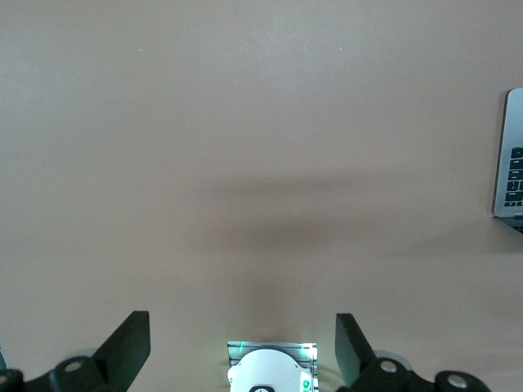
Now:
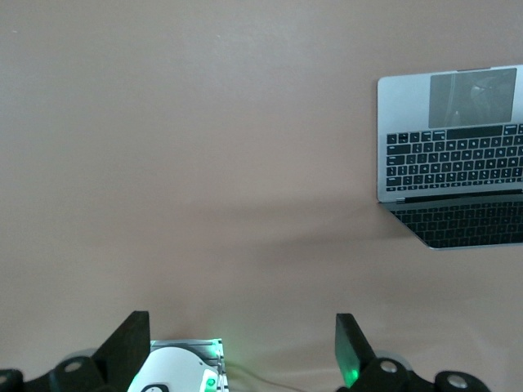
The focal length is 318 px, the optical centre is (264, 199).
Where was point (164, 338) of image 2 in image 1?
[260, 340]
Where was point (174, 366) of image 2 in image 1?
[274, 368]
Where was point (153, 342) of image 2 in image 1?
[246, 343]
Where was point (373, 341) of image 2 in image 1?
[473, 355]
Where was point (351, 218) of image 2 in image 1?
[462, 232]
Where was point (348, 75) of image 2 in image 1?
[475, 86]
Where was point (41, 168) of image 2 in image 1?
[154, 177]
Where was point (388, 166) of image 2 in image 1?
[510, 180]
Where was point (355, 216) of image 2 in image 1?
[466, 230]
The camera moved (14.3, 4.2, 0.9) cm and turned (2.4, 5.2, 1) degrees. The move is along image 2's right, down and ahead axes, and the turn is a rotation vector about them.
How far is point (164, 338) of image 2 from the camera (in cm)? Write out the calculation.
In image 1: (260, 340)
Lens distortion: small
Corrected for the turn = (260, 340) rotated by (-2.4, -5.2, -1) degrees = (233, 357)
Parallax in x = 233 − 164 = 69 px
Pixels from centre = 233 − 264 = -31 px
Depth = (focal length × move right − pixels from centre × move ahead) / parallax = (318 × 14.3 − (-31) × 0.9) / 69 = (4547.4 − (-27.9)) / 69 = 4575.3 / 69 = 66.3 cm
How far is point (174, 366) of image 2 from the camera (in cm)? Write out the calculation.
In image 1: (274, 368)
Lens distortion: small
Corrected for the turn = (274, 368) rotated by (-2.4, -5.2, -1) degrees = (248, 386)
Parallax in x = 248 − 174 = 74 px
Pixels from centre = 248 − 264 = -16 px
Depth = (focal length × move right − pixels from centre × move ahead) / parallax = (318 × 14.3 − (-16) × 0.9) / 74 = (4547.4 − (-14.4)) / 74 = 4561.8 / 74 = 61.6 cm
